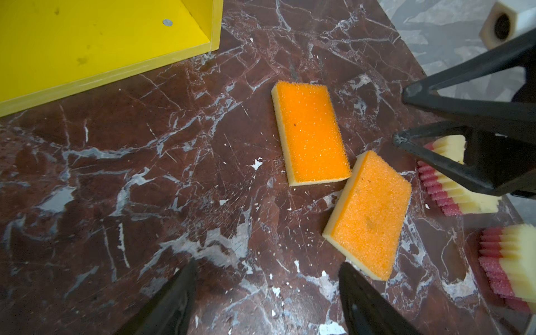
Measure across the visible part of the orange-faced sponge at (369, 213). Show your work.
Actual size: about 7.3 cm
Opposite edges: (339, 199), (401, 228)
Size in pixels = sqrt((401 - 339)^2 + (228 - 199)^2) = 68 px
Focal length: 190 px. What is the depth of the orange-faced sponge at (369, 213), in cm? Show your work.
Distance from the camera = focal length * actual size / size in pixels = 190 * 7.3 / 68 = 20.4 cm
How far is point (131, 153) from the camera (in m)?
0.164
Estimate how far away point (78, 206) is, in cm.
14.2
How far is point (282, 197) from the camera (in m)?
0.196
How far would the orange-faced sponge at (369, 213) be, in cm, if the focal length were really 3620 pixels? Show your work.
Distance from the camera = focal length * actual size / size in pixels = 3620 * 7.3 / 68 = 388.6 cm
